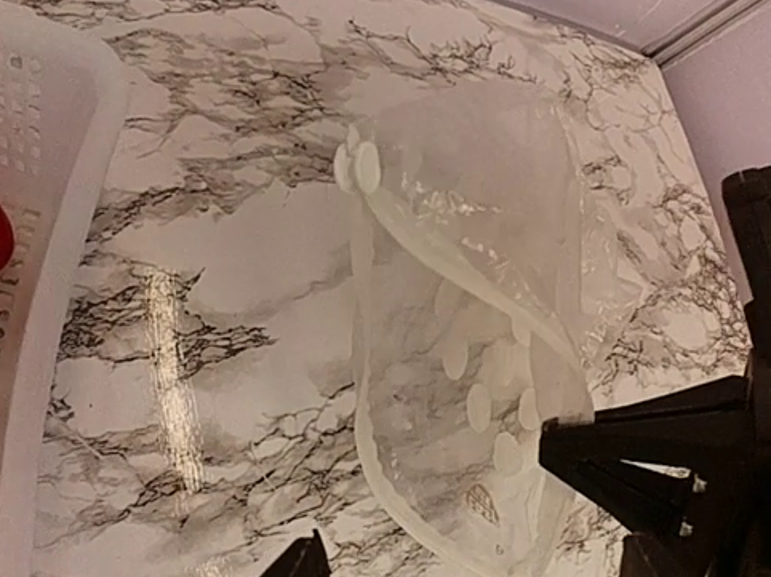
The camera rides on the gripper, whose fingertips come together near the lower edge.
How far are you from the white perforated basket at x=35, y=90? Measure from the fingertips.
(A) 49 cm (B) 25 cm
(B) 25 cm
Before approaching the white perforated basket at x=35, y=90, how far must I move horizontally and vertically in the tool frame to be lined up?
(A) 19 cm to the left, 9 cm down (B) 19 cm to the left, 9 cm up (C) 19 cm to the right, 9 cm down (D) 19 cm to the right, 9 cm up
(B) 19 cm to the left, 9 cm up
